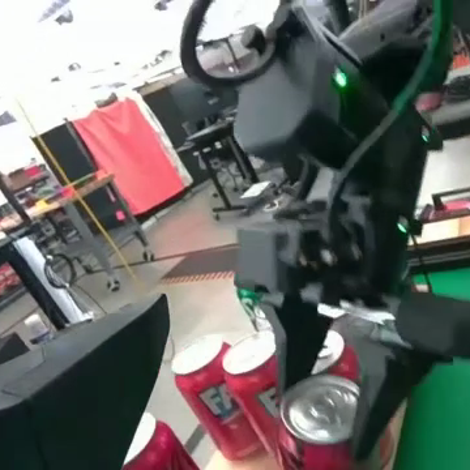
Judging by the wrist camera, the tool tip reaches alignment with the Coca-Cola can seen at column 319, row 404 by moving down.
